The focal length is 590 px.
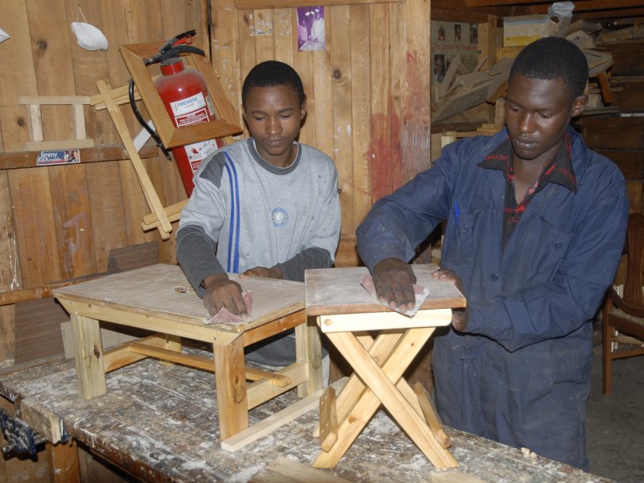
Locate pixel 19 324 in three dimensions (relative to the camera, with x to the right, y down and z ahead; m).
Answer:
(-1.53, 0.42, 3.00)

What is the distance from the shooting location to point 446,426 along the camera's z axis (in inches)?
78.3

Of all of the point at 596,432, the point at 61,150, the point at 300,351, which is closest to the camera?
the point at 300,351

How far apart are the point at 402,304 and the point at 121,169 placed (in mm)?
2265

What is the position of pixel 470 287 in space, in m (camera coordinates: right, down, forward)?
(0.53, 0.17, 2.10)

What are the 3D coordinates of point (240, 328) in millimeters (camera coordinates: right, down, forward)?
(-240, 259, 1756)

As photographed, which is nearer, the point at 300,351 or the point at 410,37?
the point at 300,351

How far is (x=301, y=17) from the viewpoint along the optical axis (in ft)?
11.3

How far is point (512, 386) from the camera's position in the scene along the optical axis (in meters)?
2.05

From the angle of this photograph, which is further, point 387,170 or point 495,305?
point 387,170

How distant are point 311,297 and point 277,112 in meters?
1.01

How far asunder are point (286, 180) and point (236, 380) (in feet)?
3.19

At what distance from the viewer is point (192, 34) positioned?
3292 millimetres

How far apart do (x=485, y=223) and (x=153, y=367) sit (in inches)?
60.8

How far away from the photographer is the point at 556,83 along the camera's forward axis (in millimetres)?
1831

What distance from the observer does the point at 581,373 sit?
6.74 feet

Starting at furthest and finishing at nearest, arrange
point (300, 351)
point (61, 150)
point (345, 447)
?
point (61, 150)
point (300, 351)
point (345, 447)

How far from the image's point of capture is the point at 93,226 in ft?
10.5

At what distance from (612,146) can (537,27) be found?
5.07 ft

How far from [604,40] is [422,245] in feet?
12.1

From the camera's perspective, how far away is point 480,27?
5.24m

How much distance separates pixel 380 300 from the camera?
162 cm
